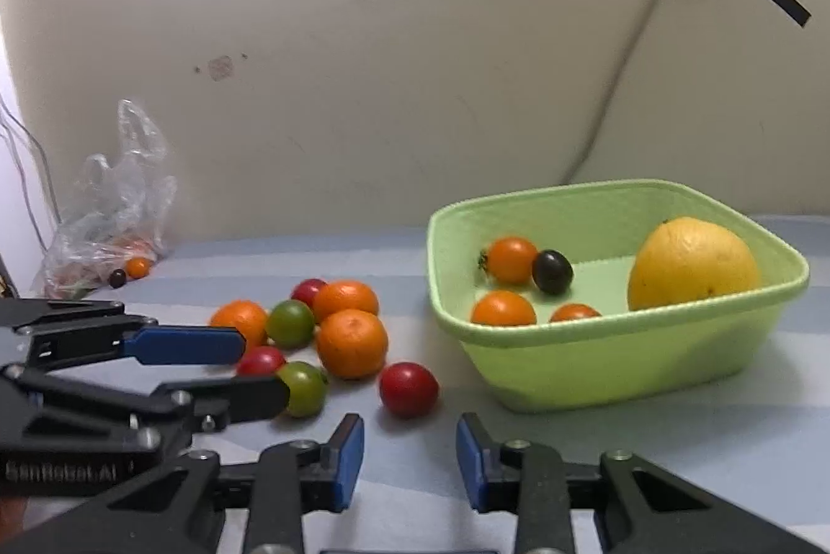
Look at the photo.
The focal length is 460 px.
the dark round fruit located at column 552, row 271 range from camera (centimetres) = 25.5
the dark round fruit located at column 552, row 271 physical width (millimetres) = 25
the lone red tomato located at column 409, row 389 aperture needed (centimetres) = 2.7
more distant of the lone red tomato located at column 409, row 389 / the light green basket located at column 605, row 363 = lone red tomato
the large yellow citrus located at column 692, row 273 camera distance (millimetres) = 158
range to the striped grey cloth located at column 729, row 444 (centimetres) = 14.2
